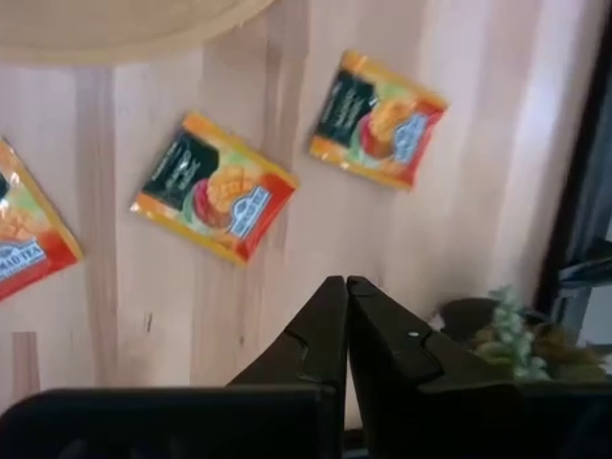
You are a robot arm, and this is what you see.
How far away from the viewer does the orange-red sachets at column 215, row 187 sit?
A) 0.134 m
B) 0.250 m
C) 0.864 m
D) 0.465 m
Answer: B
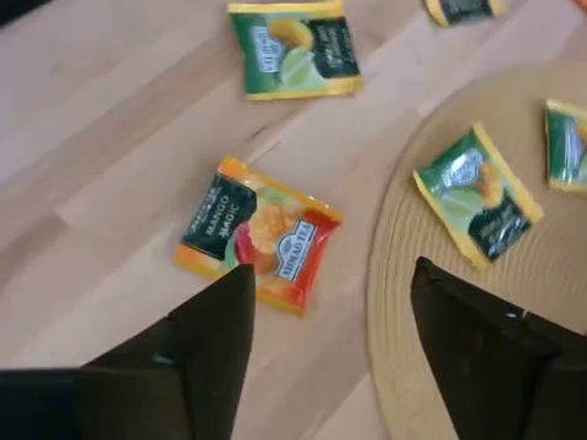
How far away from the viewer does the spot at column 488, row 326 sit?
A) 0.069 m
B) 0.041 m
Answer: A
